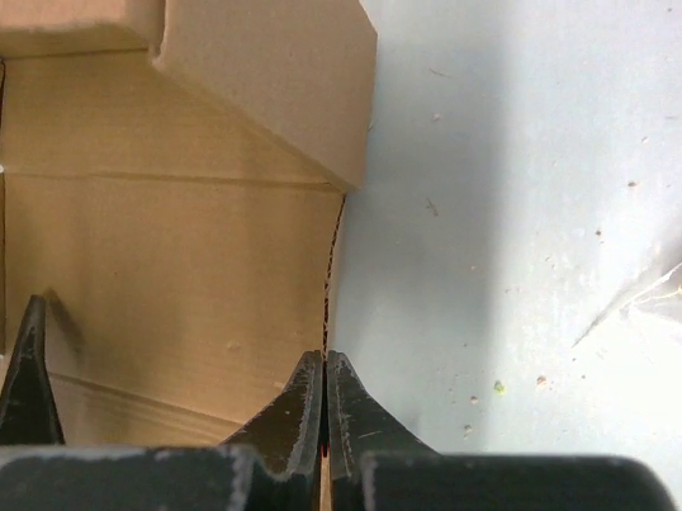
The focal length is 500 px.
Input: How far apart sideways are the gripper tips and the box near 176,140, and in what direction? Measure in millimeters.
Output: 60 left
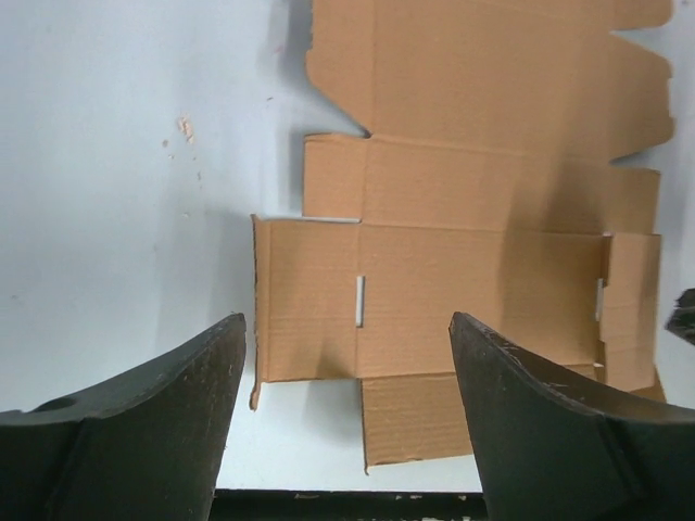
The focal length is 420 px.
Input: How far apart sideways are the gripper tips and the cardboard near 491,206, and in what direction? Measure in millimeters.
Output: 90 right
